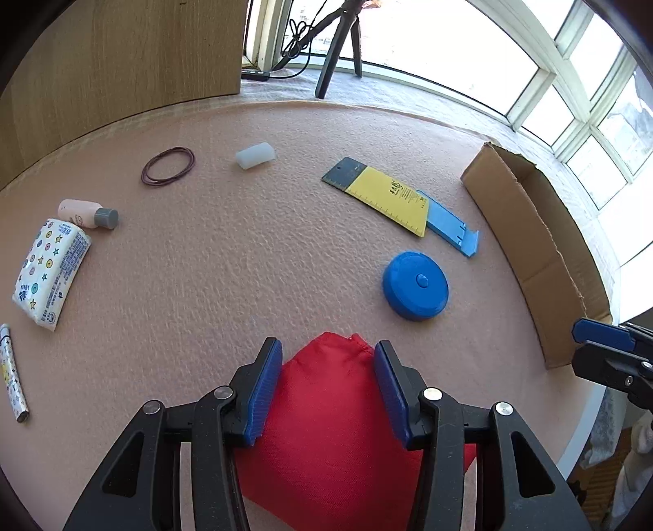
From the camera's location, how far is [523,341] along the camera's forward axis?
18.2cm

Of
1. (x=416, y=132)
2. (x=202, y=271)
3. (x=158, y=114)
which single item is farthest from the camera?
(x=416, y=132)

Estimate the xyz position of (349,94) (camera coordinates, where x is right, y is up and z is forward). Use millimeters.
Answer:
(34, 296, 324)

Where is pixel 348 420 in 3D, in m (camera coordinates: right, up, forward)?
(0.009, -0.061, 0.096)

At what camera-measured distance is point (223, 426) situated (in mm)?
62

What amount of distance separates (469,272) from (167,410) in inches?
9.12

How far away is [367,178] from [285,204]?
0.08 m

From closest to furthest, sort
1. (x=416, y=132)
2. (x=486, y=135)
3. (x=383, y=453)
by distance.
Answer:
(x=383, y=453), (x=416, y=132), (x=486, y=135)

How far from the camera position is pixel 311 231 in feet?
0.58

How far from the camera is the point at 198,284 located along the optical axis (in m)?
0.14

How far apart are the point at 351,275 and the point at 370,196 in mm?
79

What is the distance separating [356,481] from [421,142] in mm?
361

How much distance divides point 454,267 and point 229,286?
176 mm

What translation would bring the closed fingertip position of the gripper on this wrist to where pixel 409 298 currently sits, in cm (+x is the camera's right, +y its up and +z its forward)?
(5.2, 2.2, 2.4)

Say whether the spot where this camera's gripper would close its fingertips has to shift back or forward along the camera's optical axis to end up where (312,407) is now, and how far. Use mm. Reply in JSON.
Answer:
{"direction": "back", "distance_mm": 34}

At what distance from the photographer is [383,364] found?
10.3 cm

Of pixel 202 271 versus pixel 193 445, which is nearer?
pixel 193 445

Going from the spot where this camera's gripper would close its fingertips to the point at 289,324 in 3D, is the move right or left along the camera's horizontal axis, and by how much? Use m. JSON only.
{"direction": "left", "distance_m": 0.022}

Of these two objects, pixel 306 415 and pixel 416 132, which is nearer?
pixel 306 415

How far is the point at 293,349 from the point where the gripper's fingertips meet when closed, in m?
0.02

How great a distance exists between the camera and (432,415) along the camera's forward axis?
6.9 centimetres

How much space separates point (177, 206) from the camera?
0.524 feet

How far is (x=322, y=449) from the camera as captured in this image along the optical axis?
8.5cm

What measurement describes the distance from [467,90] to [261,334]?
2.772 feet

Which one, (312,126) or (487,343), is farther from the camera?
(312,126)

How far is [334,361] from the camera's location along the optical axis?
0.12 m

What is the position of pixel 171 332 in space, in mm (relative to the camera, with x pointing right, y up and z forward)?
(-91, -31, 123)
